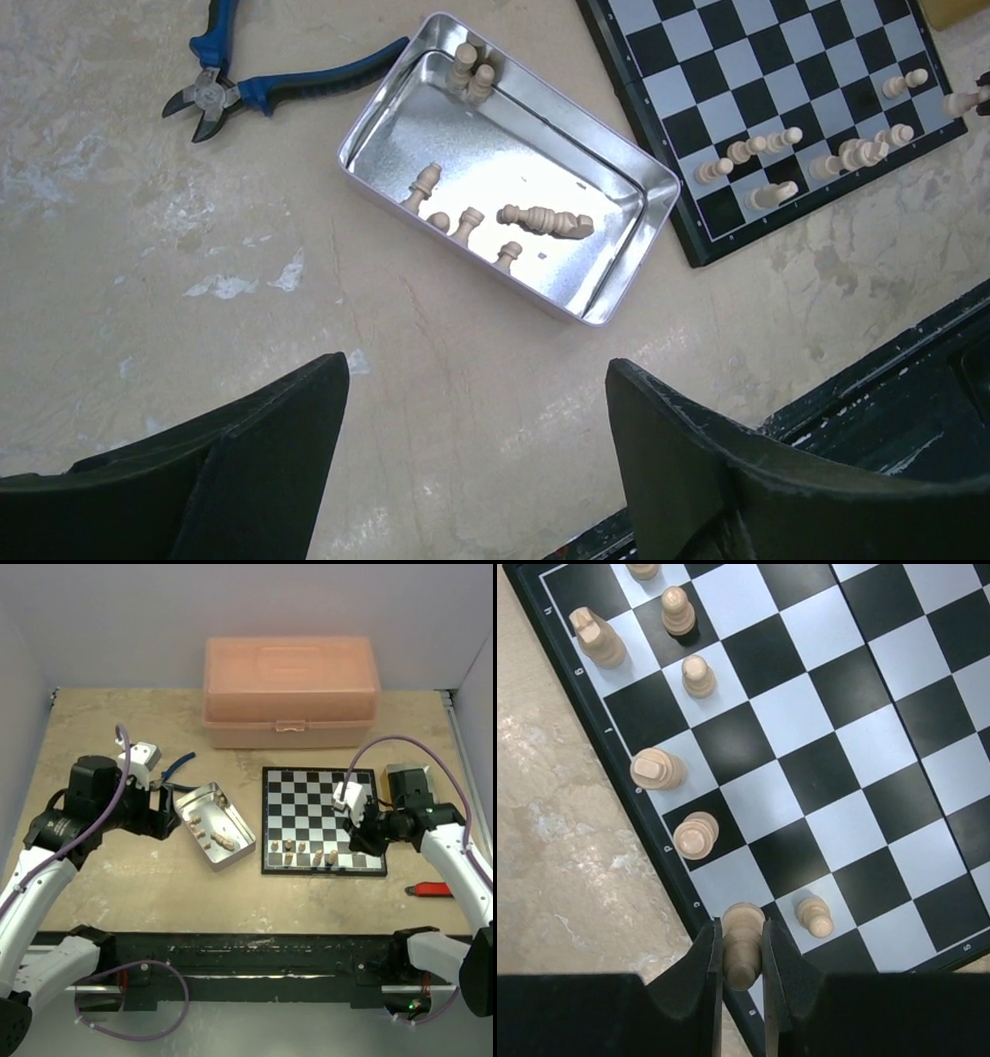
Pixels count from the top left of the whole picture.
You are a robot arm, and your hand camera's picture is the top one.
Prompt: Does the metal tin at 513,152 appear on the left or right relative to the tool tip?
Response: right

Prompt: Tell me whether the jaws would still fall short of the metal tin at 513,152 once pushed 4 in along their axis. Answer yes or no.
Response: yes

